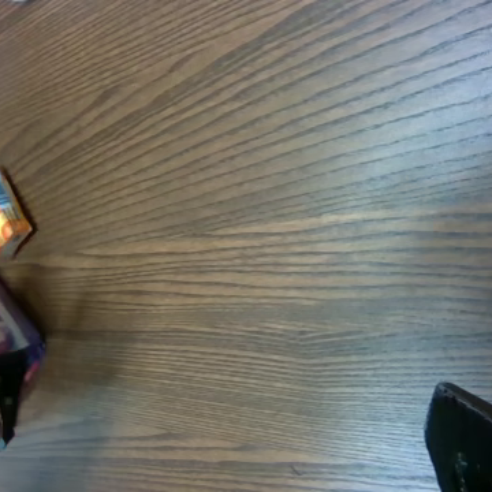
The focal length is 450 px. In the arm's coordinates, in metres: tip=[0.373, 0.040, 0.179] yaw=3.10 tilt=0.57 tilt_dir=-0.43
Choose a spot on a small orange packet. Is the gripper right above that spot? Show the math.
Small orange packet: at (0, 226)
Where the gripper would land: (381, 242)
Error right in the image ≈ -0.318 m
Error up in the image ≈ -0.017 m, ignoring height (the point only appears above the landing spot because of the viewpoint)
Image right, in the arm's axes = (cos(yaw), sin(yaw)) = (cos(3.10), sin(3.10)) = (-0.999, 0.042)
Image up, in the arm's axes = (-sin(yaw), cos(yaw)) = (-0.042, -0.999)
Move = error right × image right + error up × image up = -0.318 × (-0.999, 0.042) + (-0.017) × (-0.042, -0.999) = (0.318, 0.004) m
New position = tip + move = (0.373, 0.040) + (0.318, 0.004) = (0.691, 0.044) m
Length of the move = √(0.318² + 0.004²) = 0.318 m
Lined up (within 0.02 m)? 0.318 ≥ 0.02, so no
